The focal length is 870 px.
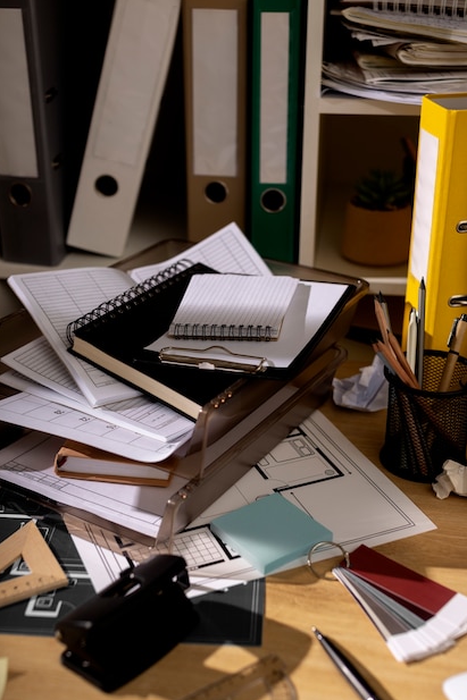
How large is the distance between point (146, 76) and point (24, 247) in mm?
289

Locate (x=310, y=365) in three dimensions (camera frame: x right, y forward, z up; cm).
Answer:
(9, 102, -2)

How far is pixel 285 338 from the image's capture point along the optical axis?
0.94 meters

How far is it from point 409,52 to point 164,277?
40 cm

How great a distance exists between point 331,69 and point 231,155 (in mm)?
175

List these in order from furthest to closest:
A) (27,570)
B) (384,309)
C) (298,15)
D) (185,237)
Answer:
(185,237)
(298,15)
(384,309)
(27,570)

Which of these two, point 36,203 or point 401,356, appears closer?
point 401,356

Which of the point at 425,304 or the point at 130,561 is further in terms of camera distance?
the point at 425,304

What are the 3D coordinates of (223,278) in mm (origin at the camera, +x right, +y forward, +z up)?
(-12, 1045, 86)

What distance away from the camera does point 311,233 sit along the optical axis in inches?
45.8

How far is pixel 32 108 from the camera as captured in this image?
3.67 feet

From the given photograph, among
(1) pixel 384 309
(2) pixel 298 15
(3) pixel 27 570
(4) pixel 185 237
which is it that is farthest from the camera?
(4) pixel 185 237

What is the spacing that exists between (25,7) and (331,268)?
521mm

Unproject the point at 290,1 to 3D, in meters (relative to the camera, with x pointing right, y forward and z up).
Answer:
(0.07, 1.07, 0.43)

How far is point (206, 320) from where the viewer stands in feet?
3.11

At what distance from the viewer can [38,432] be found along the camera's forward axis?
3.15 feet

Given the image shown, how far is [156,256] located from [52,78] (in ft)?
0.87

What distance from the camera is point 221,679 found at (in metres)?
0.66

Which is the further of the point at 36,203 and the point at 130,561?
the point at 36,203

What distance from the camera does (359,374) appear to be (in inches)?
42.3

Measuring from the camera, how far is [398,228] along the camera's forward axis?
1.22 metres

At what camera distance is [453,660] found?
69 centimetres

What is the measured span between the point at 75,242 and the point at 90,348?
358 mm
